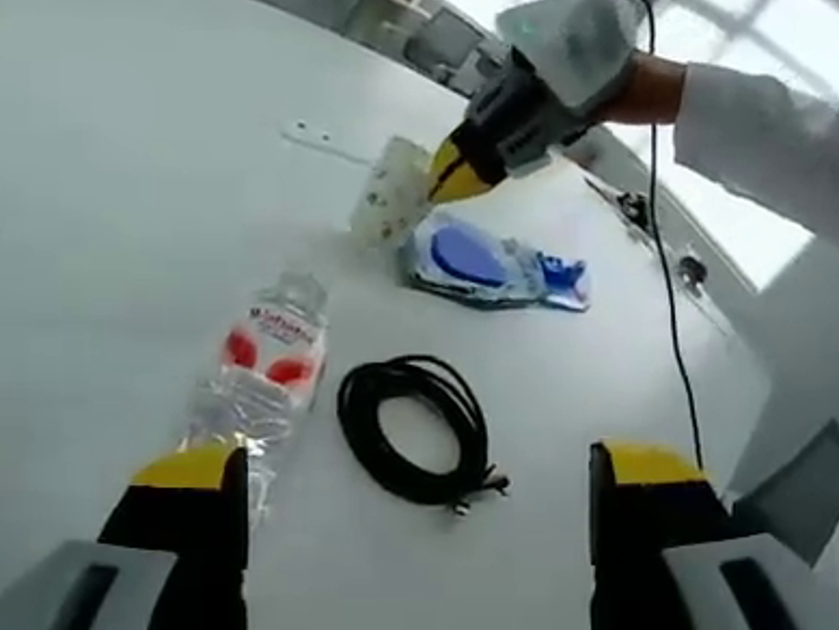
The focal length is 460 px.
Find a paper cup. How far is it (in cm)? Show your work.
Position in the image: (393, 206)
Endpoints: (377, 244), (419, 145)
Apparent size = √((419 - 377)² + (244 - 145)²) = 108 px
Actual size ≈ 8.9 cm
Distance = focal length · actual size / apparent size = 460 · 8.9 / 108 = 37.9 cm
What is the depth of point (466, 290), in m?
0.452
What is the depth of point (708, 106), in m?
0.270
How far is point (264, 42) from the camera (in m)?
0.674
